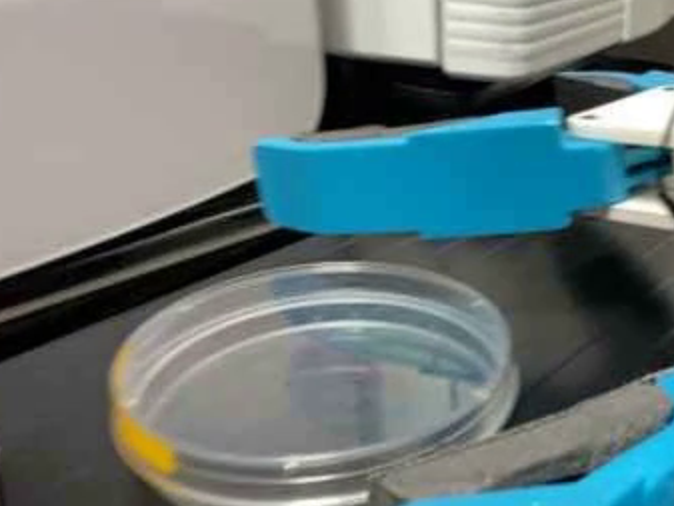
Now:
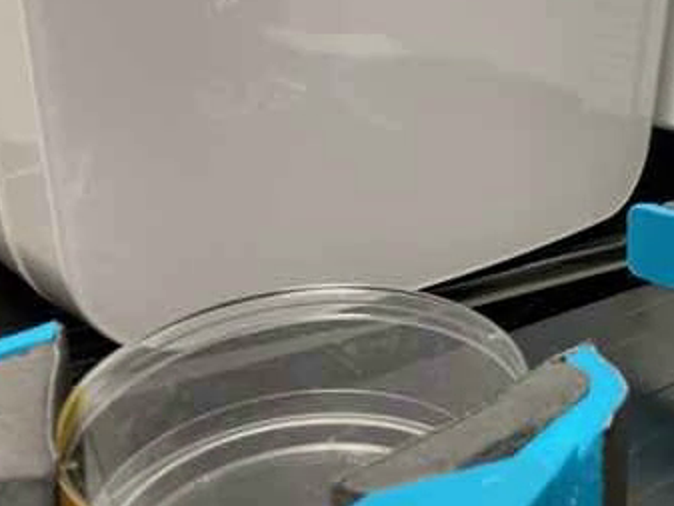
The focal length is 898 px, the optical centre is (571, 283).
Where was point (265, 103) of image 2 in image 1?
out of view
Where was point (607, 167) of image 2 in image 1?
[270, 106]
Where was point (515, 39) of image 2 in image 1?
out of view
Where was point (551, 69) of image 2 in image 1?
out of view
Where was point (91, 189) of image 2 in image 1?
out of view
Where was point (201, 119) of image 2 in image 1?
out of view
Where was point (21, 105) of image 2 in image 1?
out of view
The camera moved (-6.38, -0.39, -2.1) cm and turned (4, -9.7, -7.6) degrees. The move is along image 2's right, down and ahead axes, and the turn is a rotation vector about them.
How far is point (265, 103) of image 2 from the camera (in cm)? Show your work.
Same point in image 1: out of view, so can't triangulate
Estimated depth ≈ 25.7 cm
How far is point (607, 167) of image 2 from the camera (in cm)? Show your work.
Same point in image 1: (270, 106)
Lens distortion: small
With the camera's turn undone = (270, 106) rotated by (-4, 9.7, 7.6) degrees = (454, 149)
Parallax in x = 454 - 607 = -153 px
Pixels from centre = 454 - 571 = -117 px
Depth = (focal length · move right - pixels from centre · move ahead) / parallax = (898 · (-6.38) - (-117) · (-2.1)) / (-153) = (-5729.24 - 245.7) / (-153) = -5974.94 / (-153) = 39.1 cm
